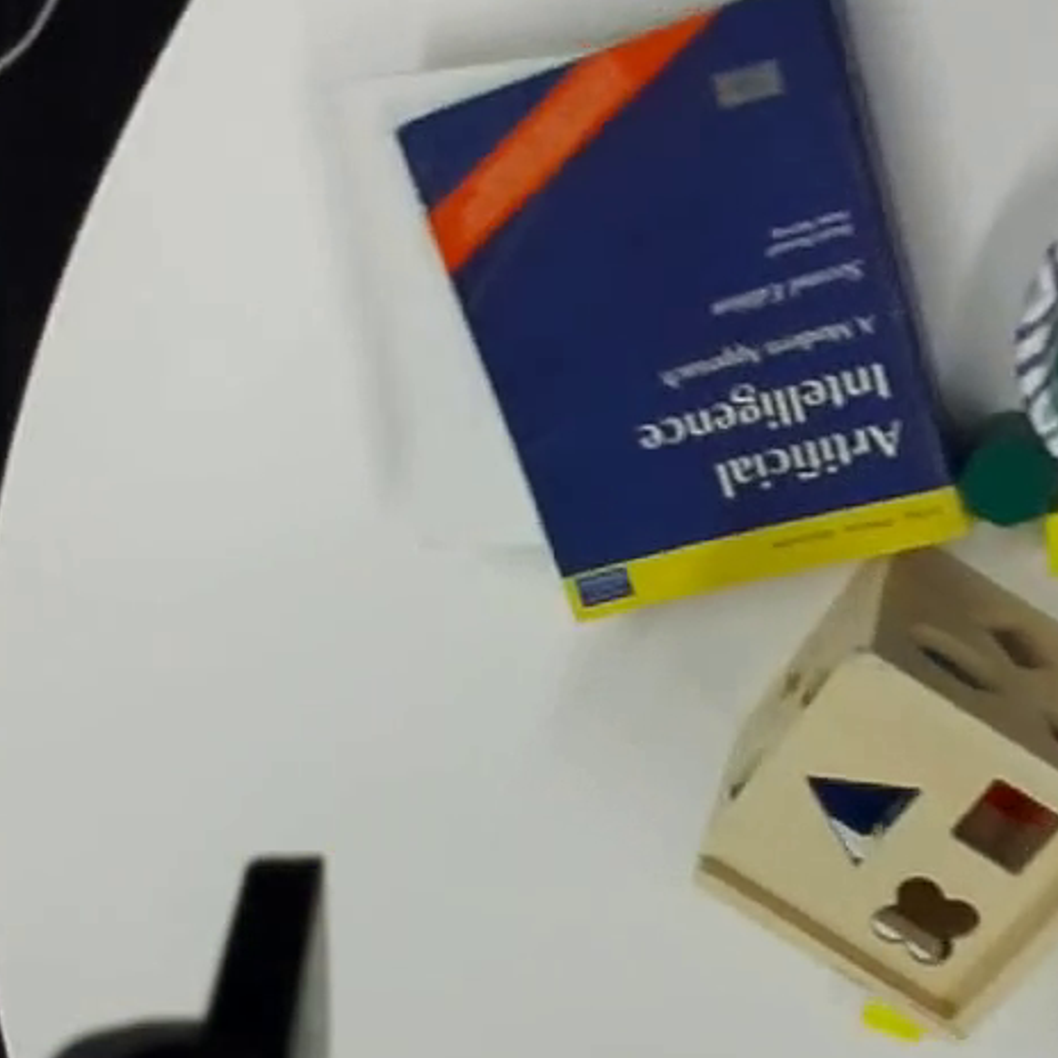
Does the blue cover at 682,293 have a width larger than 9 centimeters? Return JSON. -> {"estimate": true}
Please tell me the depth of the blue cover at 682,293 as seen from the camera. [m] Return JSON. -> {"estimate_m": 0.717}
